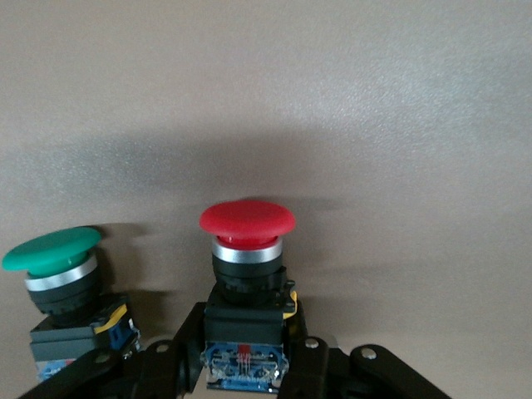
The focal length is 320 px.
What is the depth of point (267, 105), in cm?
14.3
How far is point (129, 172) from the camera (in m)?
0.156
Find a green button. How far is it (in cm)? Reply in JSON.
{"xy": [56, 253], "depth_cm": 13.8}
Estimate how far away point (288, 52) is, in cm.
13.8
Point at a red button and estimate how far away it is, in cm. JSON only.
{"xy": [248, 224], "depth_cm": 12.4}
